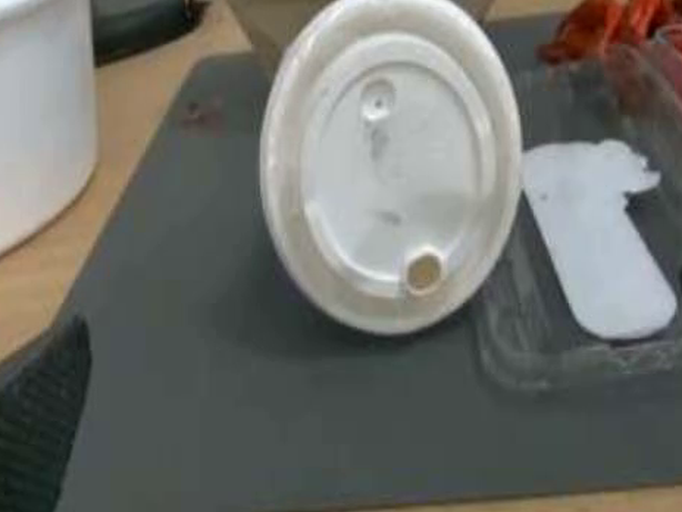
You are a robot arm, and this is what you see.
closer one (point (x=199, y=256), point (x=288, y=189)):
point (x=288, y=189)
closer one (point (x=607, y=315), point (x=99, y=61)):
point (x=607, y=315)
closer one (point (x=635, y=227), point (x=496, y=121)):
point (x=496, y=121)
